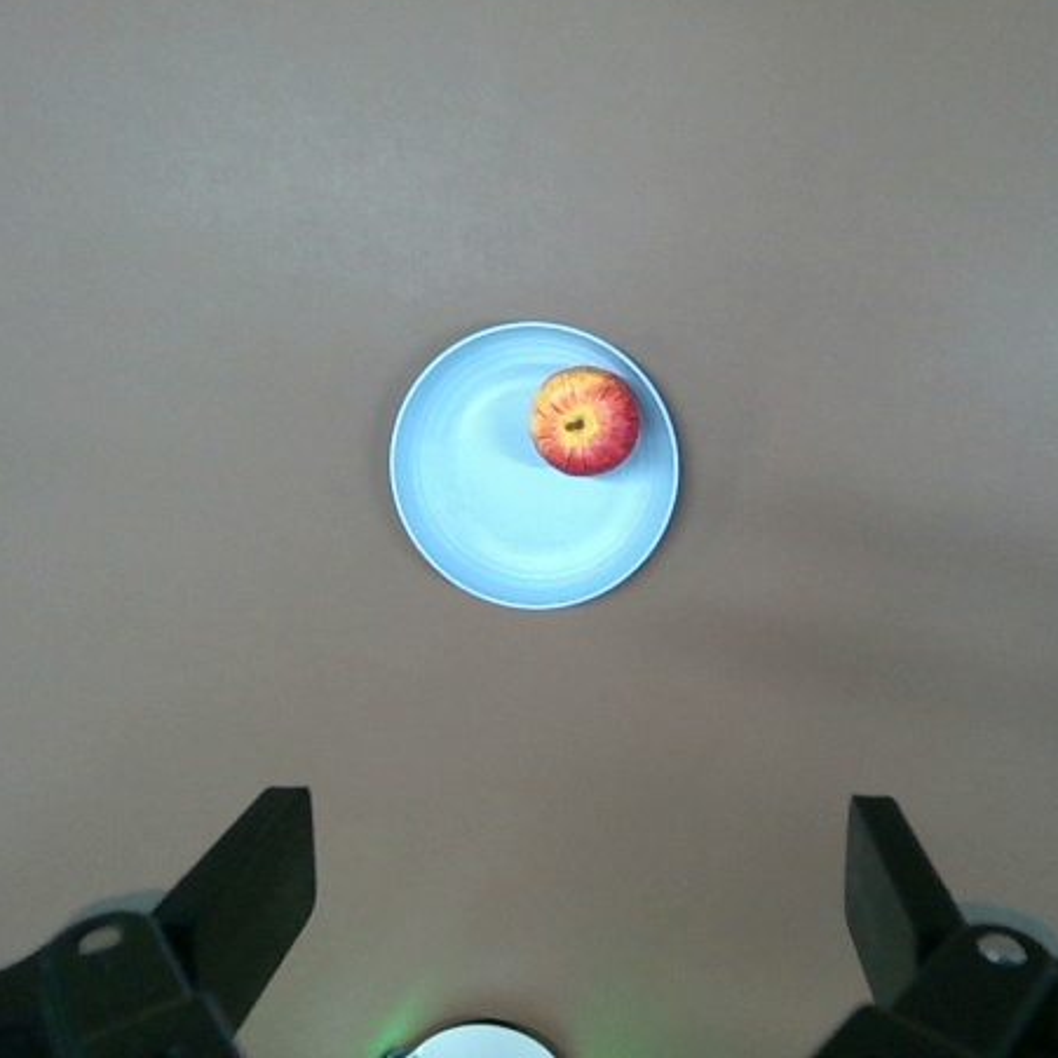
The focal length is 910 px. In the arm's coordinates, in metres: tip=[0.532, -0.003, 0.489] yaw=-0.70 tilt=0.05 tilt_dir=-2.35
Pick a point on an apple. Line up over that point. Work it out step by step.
Apple: pixel (587, 414)
Spot straight below the gripper: (627, 499)
Gap right in the image ≈ -0.023 m
Gap up in the image ≈ 0.063 m
Image right, in the arm's axes = (cos(yaw), sin(yaw)) = (cos(-0.70), sin(-0.70)) = (0.765, -0.644)
Image up, in the arm's axes = (-sin(yaw), cos(yaw)) = (0.644, 0.765)
Move = gap right × image right + gap up × image up = -0.023 × (0.765, -0.644) + 0.063 × (0.644, 0.765) = (0.023, 0.063) m
Target = tip + move = (0.532, -0.003) + (0.023, 0.063) = (0.555, 0.060) m
Distance to move = √(0.023² + 0.063²) = 0.067 m
Lined up before the move (within 0.02 m)? 0.067 ≥ 0.02, so no
